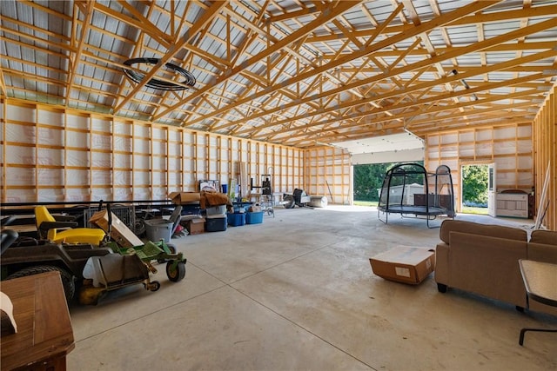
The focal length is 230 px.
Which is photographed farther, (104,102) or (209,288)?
(104,102)

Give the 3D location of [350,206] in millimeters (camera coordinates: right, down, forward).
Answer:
(4419, 1286, 14289)

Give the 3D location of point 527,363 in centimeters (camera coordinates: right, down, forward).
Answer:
(192, 137, 179)

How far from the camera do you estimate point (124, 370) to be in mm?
1728

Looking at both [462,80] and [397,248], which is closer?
[397,248]

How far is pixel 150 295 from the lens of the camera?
2.88 metres

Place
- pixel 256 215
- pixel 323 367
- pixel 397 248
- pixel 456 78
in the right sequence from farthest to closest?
pixel 256 215
pixel 456 78
pixel 397 248
pixel 323 367

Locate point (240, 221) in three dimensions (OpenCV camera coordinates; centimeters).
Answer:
(-127, 122, 777)

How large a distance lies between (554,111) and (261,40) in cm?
778

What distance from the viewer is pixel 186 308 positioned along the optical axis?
2578 mm

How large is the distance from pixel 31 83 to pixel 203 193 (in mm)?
6384

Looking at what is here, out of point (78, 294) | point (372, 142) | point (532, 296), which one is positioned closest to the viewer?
point (532, 296)

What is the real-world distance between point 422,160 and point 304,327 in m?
12.9

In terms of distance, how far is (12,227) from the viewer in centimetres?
555

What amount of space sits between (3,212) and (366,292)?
29.3 feet

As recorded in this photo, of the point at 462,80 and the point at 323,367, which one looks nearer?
the point at 323,367

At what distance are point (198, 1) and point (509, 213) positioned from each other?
12.7m

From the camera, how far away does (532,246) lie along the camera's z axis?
233 cm

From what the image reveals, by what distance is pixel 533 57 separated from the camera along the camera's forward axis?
4.58 meters

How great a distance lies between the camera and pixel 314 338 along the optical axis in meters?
2.07

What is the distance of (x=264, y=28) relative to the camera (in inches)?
229

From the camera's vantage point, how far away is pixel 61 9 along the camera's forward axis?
490cm

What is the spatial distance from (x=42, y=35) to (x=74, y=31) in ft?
4.94
